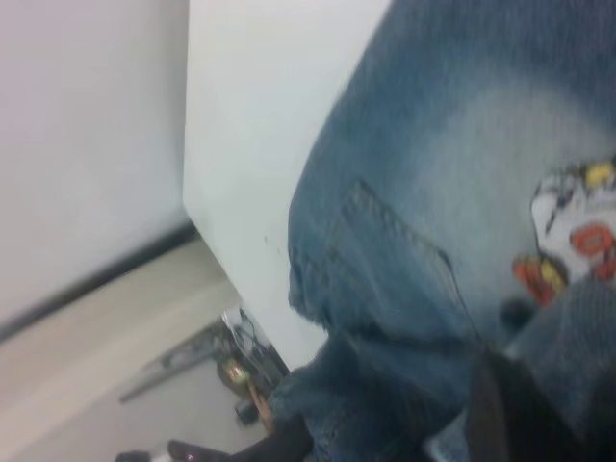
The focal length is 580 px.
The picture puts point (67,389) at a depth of 96.5 centimetres.
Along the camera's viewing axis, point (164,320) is 104.0 centimetres out.
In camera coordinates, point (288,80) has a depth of 34.8 centimetres.
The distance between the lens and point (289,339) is 80.2 centimetres.
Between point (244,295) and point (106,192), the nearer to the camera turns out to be point (106,192).
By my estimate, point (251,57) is 37.8 centimetres from the camera.
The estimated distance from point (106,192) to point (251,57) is 41.7 centimetres.
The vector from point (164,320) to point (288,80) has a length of 77.1 centimetres.
